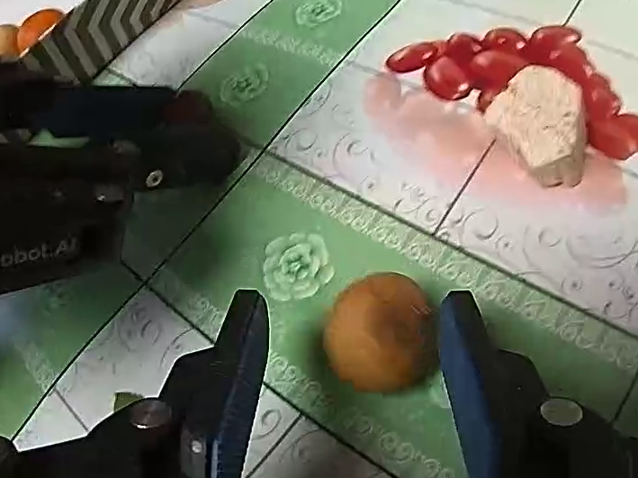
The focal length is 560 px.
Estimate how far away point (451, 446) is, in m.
0.12
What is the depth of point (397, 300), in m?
0.11
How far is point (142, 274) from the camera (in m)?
0.17
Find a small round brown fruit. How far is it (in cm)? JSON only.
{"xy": [381, 347], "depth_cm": 10.9}
